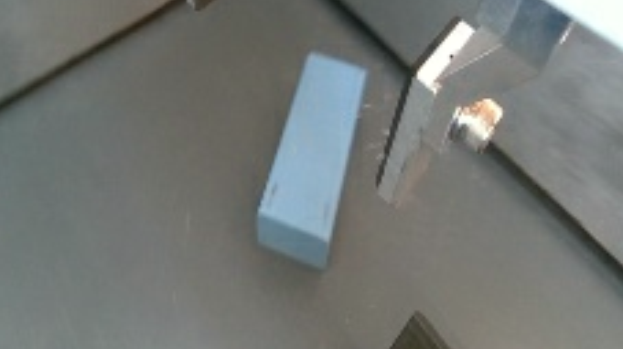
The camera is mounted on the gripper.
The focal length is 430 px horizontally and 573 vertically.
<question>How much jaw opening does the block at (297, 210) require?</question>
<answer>Approx. 38 mm</answer>
